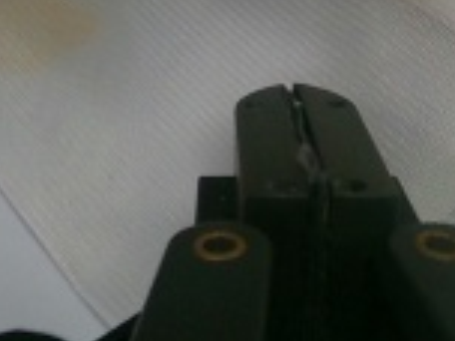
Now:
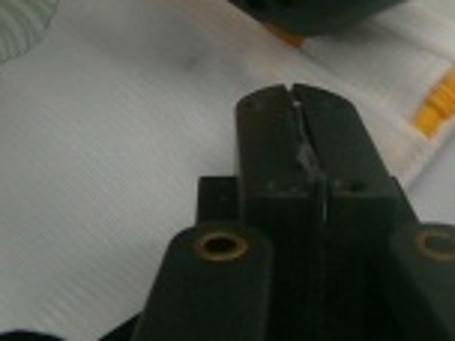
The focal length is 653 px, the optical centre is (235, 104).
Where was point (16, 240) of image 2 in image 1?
[148, 140]
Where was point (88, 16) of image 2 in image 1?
out of view
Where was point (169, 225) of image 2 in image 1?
hidden
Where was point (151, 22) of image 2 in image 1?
out of view
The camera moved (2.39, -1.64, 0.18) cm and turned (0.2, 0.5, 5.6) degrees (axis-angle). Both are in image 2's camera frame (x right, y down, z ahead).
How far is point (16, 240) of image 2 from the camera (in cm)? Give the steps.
Match in image 1: (148, 140)
Lens distortion: small
With the camera's turn undone = (148, 140) rotated by (-0.2, -0.5, -5.6) degrees = (146, 151)
Shift in x = 146 − 16 = 130 px
Pixels from centre = 146 − 235 = -89 px
Depth = (focal length × move right − pixels from centre × move ahead) ÷ shift = (653 × 2.39 − (-89) × 0.18) ÷ 130 = (1560.67 − (-16.02)) ÷ 130 = 1576.69 ÷ 130 = 12.1 cm
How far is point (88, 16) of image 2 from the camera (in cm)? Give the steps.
Match in image 1: out of view, so can't triangulate
Estimated depth ≈ 13.2 cm
